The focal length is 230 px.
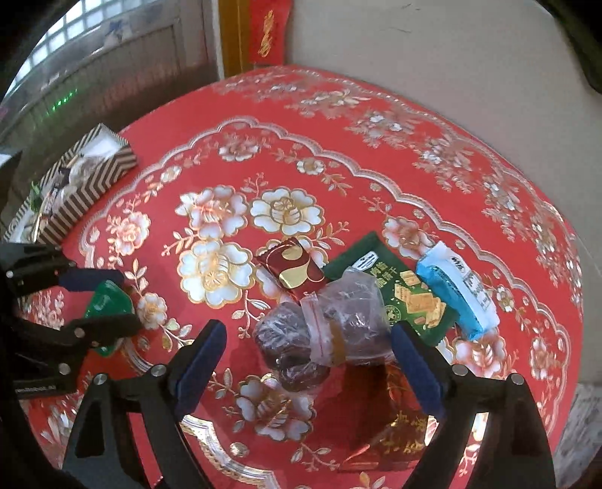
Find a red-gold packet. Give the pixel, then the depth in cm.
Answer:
(293, 269), 15.3 cm

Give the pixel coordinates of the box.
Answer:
(86,180)

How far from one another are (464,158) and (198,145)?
376mm

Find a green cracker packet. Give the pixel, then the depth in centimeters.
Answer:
(411, 297), 14.8 centimeters

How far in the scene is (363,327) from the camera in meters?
0.105

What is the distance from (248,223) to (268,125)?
0.166m

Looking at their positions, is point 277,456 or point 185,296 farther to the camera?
point 185,296

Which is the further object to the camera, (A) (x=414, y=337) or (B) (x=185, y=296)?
(B) (x=185, y=296)

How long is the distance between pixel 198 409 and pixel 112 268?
145 mm

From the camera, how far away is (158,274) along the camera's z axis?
0.157 m

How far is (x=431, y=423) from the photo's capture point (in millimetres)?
112

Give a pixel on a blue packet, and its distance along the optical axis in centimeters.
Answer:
[456, 290], 14.0 centimeters

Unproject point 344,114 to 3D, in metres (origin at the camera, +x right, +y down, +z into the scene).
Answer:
(0.056, -0.216, 0.294)

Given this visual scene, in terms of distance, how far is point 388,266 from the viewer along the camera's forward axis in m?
0.158

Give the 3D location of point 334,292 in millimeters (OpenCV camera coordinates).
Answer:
(14, 17, 118)

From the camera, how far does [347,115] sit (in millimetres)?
293

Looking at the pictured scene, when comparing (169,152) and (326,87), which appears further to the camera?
(326,87)

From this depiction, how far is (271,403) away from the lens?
12.0cm

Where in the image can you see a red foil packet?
(391, 414)

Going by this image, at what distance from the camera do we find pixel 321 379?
110mm

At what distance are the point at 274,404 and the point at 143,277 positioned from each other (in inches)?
5.54

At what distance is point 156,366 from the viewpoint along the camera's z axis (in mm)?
67
